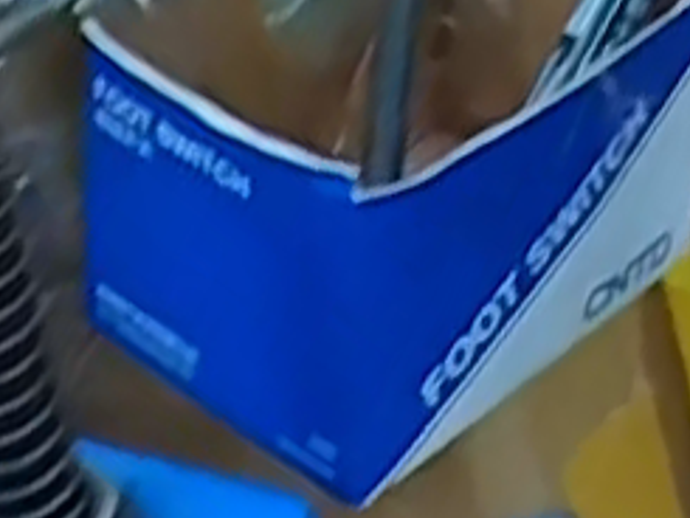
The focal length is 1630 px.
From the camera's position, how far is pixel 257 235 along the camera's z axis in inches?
11.70

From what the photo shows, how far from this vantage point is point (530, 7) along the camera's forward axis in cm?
38.5

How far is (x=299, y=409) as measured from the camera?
0.311 metres

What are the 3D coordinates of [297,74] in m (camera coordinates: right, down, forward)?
(-0.011, -0.042, 0.374)

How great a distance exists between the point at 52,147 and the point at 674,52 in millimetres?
134

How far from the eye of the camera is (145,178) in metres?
0.316

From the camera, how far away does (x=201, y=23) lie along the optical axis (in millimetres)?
344

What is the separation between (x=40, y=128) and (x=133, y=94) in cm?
5.4

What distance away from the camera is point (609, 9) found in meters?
0.330

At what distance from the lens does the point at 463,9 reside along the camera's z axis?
40.0 centimetres

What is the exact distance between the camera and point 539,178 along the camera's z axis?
0.310 metres

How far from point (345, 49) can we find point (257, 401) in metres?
0.098

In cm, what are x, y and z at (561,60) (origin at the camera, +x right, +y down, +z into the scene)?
(4.6, -4.2, 34.2)

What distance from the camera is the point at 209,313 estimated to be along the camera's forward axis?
0.319 metres

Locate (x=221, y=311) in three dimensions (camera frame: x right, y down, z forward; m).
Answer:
(-0.024, 0.010, 0.316)
